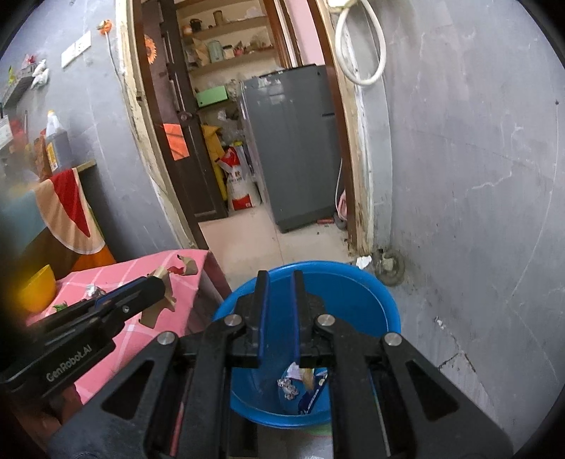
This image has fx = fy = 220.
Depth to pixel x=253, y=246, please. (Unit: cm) 119.4 cm
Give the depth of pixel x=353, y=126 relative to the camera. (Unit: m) 0.657 m
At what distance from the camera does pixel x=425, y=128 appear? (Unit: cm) 45.6 cm
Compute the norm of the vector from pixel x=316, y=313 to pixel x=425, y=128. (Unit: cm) 61.9 cm
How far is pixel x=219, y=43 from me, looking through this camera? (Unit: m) 1.345 m
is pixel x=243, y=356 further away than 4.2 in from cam no
